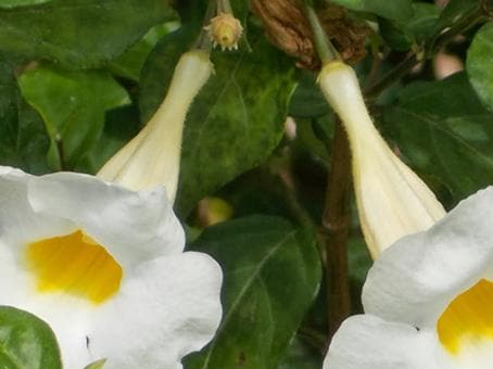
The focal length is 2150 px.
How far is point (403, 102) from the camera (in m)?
0.335
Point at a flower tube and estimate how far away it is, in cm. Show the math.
Location: (378, 167)
Endpoints: (330, 63), (406, 232)
Apparent size = √((406 − 330)² + (232 − 63)²) = 185 px
Actual size ≈ 2.6 cm
Distance from the camera = focal length × actual size ÷ apparent size = 2150 × 2.6 ÷ 185 = 30.2 cm
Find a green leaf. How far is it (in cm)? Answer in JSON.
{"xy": [243, 327], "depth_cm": 33.2}
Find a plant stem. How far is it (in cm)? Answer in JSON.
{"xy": [341, 271], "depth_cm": 34.4}
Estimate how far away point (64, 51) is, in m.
0.320
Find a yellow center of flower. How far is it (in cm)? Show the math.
Location: (74, 267)
Endpoints: (25, 252), (121, 280)
Apparent size = √((121 − 25)² + (280 − 252)²) = 100 px
Actual size ≈ 1.4 cm
Distance from the camera = focal length × actual size ÷ apparent size = 2150 × 1.4 ÷ 100 = 30.1 cm
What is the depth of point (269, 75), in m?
0.318
